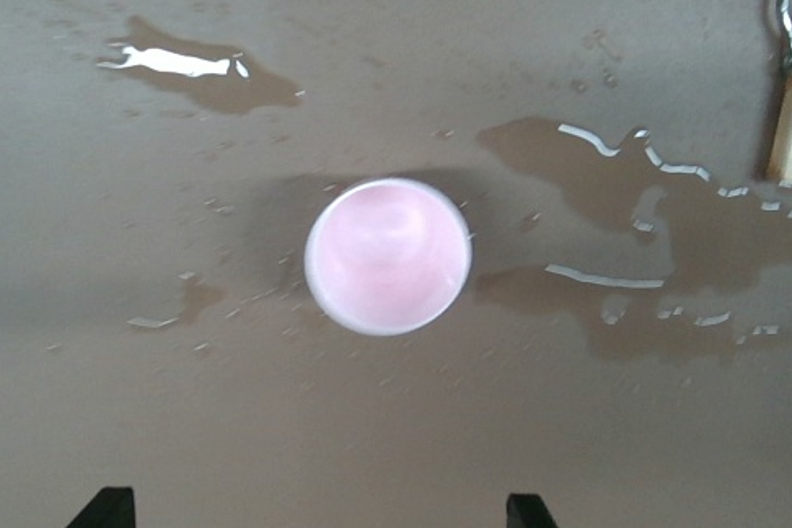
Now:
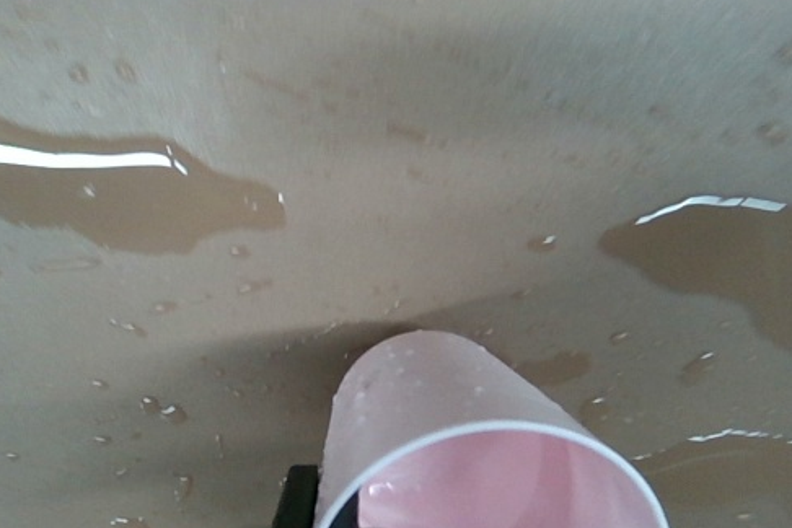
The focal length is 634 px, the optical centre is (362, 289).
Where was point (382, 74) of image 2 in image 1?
[362, 26]
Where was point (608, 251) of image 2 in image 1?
[481, 143]
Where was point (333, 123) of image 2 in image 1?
[333, 51]
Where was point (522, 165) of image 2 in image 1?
[435, 87]
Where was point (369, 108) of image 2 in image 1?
[353, 45]
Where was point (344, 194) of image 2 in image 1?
[335, 92]
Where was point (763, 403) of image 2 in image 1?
[568, 250]
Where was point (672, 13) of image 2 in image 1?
[525, 11]
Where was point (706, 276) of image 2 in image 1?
[537, 166]
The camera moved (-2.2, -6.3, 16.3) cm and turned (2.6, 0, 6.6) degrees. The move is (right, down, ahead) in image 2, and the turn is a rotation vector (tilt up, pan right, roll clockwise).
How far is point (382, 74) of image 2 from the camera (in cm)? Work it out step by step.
Match in image 1: (362, 26)
Lens distortion: small
Without the rotation = (362, 26) rotated by (-2.6, 0, -6.6) degrees = (334, 61)
Disparity in x = 334 - 382 = -48 px
Pixels from centre = 334 - 362 = -28 px
Depth = (focal length * move right - pixels from centre * move ahead) / disparity = (634 * (-2.2) - (-28) * 16.3) / (-48) = (-1394.8 - (-456.4)) / (-48) = -938.4 / (-48) = 19.6 cm
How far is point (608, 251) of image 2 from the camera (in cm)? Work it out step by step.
Match in image 1: (481, 143)
Lens distortion: small
Without the rotation = (481, 143) rotated by (-2.6, 0, -6.6) degrees = (464, 160)
Disparity in x = 464 - 608 = -144 px
Pixels from centre = 464 - 362 = 102 px
Depth = (focal length * move right - pixels from centre * move ahead) / disparity = (634 * (-2.2) - 102 * 16.3) / (-144) = (-1394.8 - 1662.6) / (-144) = -3057.4 / (-144) = 21.2 cm
